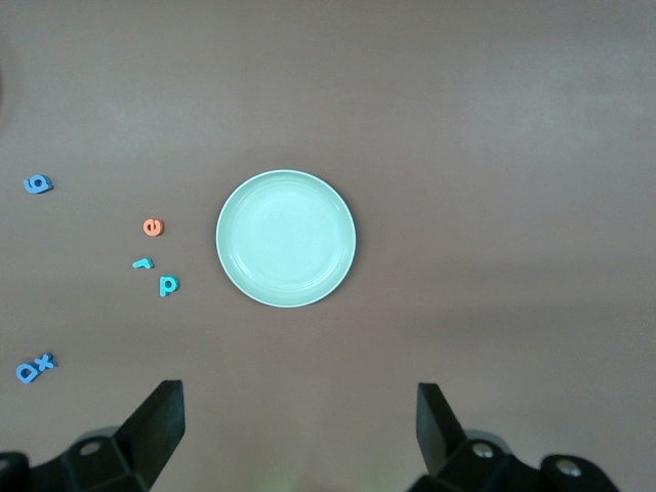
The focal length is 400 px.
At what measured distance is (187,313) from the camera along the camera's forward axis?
0.61m

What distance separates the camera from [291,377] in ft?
2.07

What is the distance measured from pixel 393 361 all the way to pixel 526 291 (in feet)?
0.76

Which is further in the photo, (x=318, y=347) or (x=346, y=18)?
(x=318, y=347)

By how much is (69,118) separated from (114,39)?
0.13 meters

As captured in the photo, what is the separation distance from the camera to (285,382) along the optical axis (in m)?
0.63

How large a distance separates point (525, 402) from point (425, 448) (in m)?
0.60

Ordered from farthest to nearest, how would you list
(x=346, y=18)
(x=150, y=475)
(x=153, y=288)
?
(x=153, y=288)
(x=346, y=18)
(x=150, y=475)

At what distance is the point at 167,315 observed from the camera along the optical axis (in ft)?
2.02

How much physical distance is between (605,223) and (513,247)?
0.459 feet

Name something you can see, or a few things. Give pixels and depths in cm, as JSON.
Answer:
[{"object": "green plate", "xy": [286, 239], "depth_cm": 58.7}, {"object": "brown table", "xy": [493, 123], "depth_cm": 56.1}]

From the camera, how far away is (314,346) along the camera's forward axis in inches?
24.46

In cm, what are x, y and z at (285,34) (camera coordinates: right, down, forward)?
(-6.2, -29.4, 54.3)

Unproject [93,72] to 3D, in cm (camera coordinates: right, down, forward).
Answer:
(-33.4, -24.7, 55.3)

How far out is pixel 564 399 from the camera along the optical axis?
631 millimetres

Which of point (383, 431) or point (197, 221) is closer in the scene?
point (197, 221)

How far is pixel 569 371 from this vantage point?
62.3 cm

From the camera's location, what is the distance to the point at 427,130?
0.56 meters
